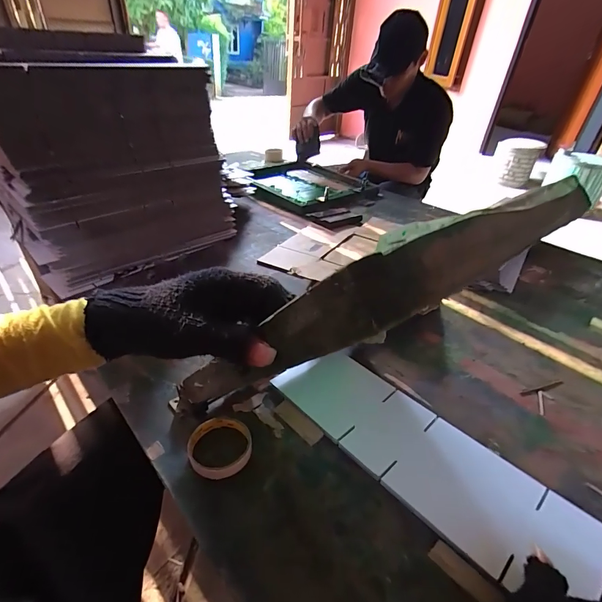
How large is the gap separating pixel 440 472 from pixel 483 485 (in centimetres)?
5.1

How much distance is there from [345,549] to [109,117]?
2.792 feet

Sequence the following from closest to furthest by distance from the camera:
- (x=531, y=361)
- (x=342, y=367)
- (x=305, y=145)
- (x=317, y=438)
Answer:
(x=317, y=438) < (x=342, y=367) < (x=531, y=361) < (x=305, y=145)

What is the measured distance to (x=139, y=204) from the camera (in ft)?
2.75

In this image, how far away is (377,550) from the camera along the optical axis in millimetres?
386

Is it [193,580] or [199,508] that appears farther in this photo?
[193,580]

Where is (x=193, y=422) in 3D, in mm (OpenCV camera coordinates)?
(-155, 176, 514)

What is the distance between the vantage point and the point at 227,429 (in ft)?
1.65

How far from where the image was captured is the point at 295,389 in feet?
1.85

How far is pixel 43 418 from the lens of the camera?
118.2 cm

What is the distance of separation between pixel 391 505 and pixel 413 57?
1.45 meters

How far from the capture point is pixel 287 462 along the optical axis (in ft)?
1.53

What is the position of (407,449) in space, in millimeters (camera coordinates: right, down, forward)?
(143, 200, 482)

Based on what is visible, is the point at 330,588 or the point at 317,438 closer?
the point at 330,588

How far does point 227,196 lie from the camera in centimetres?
102.2

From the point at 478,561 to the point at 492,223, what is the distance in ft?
1.15

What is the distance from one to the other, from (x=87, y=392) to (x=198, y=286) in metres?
1.24

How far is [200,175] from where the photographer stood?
92.1 centimetres

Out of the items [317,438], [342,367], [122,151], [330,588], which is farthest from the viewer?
[122,151]

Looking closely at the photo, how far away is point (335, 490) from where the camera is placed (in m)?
0.44

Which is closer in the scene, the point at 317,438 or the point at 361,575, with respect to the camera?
the point at 361,575

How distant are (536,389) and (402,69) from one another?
124.9cm

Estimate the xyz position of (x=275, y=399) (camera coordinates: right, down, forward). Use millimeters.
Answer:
(-40, 156, 564)
